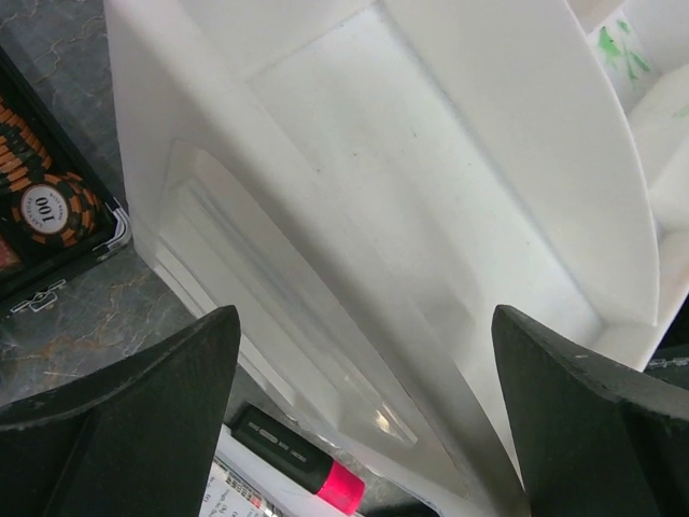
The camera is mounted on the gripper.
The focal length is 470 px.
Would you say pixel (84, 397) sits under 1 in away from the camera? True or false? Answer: False
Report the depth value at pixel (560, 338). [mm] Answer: 109 mm
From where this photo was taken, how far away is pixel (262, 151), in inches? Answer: 3.3 in
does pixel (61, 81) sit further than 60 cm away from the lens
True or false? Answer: False
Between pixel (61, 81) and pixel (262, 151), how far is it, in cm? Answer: 29.1 cm
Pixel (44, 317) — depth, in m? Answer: 0.287 m
